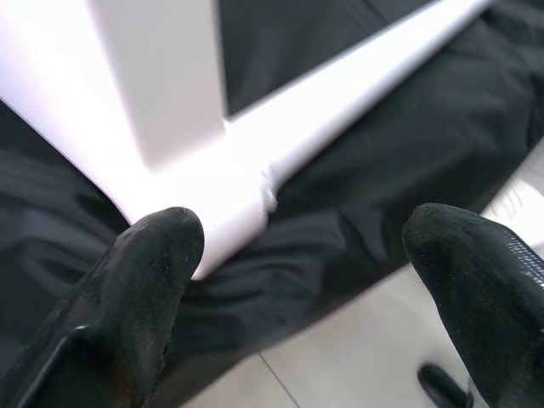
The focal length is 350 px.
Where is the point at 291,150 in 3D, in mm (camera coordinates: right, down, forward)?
(8, -26, 170)

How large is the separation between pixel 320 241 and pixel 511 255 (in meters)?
0.12

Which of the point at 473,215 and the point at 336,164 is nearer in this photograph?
the point at 473,215

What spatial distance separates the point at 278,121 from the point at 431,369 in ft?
2.88

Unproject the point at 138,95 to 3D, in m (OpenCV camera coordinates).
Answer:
(-0.037, -0.029, 0.095)

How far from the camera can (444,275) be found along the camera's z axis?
3.18 inches

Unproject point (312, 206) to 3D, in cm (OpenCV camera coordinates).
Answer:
(2.0, 0.2, 18.7)

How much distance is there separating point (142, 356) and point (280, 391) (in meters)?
0.86

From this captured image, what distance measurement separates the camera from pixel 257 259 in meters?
0.17

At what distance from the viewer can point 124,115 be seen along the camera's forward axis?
9.7cm

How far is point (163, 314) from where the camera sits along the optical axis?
74 millimetres

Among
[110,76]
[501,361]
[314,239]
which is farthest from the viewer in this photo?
[314,239]

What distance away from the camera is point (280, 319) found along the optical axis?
0.17m

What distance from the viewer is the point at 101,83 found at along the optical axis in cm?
9.2

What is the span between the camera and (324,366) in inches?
33.17

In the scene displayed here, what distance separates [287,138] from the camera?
16.8 centimetres

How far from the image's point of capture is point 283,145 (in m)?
0.16

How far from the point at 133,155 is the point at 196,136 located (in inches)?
0.88

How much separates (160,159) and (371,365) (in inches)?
34.49

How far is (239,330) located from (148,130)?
10.0cm

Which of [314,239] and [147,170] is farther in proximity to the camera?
[314,239]

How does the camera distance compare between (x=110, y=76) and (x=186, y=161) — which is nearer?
(x=110, y=76)

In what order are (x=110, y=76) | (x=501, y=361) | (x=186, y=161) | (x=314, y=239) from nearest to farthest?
(x=501, y=361) → (x=110, y=76) → (x=186, y=161) → (x=314, y=239)
